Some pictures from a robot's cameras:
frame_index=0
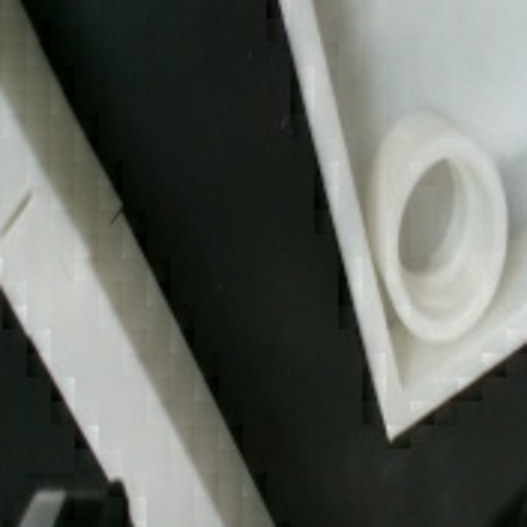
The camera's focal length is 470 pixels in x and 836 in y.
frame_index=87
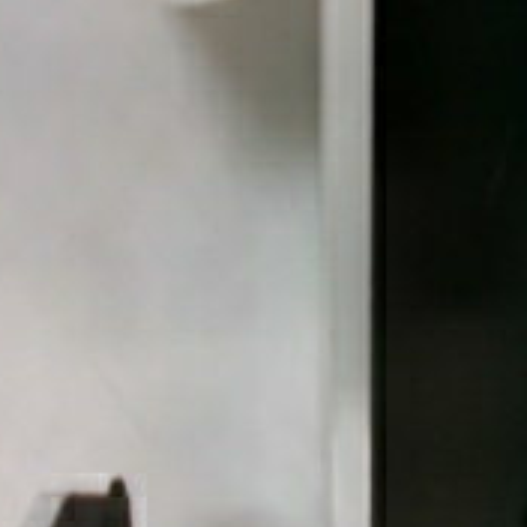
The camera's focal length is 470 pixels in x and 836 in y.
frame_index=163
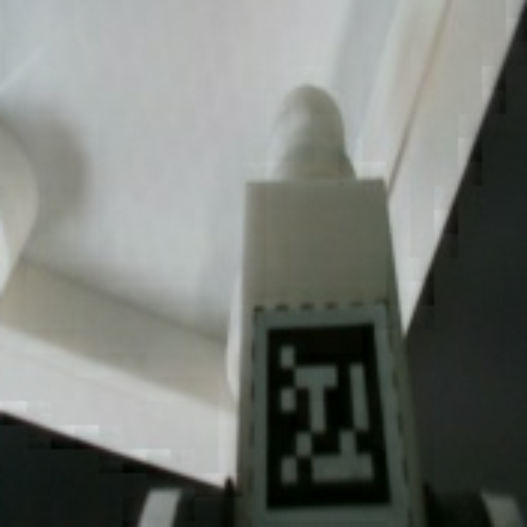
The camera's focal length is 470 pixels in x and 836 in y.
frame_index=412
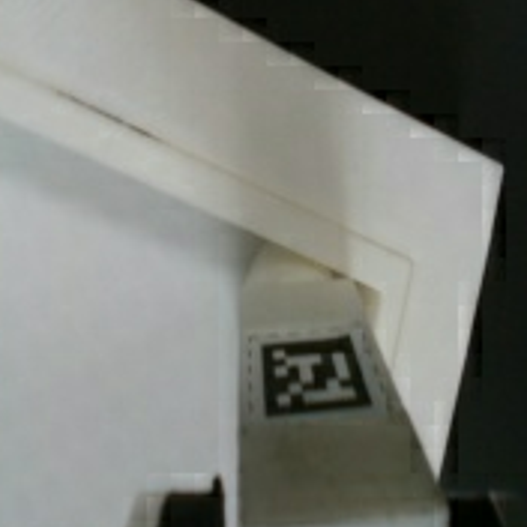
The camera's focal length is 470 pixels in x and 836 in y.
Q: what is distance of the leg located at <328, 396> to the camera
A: The camera is 7.8cm from the leg located at <328, 396>.
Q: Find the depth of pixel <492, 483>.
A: Roughly 17.2cm from the viewpoint.
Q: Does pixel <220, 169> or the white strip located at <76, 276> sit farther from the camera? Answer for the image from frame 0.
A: Pixel <220, 169> lies farther out.
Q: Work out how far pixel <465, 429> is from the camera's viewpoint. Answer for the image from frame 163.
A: Maybe 23.4cm.
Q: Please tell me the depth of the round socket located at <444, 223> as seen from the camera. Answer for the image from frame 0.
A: Roughly 13.9cm from the viewpoint.
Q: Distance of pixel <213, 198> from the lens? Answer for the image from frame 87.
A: It's about 10.8cm away.
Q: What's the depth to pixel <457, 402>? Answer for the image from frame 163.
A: About 22.8cm from the camera.
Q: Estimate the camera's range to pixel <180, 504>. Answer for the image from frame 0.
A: That's 13.4cm.
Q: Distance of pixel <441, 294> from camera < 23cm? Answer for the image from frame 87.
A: yes
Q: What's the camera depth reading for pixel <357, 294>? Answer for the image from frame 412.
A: The depth is 12.0cm.
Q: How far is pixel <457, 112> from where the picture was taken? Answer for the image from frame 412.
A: About 15.1cm.
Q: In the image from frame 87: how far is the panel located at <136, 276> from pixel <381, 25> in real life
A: approx 6.4cm
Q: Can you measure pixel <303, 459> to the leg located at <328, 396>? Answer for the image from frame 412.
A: Looks like 0.9cm.
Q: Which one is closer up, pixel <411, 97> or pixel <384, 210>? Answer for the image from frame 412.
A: Pixel <384, 210>, it seems.
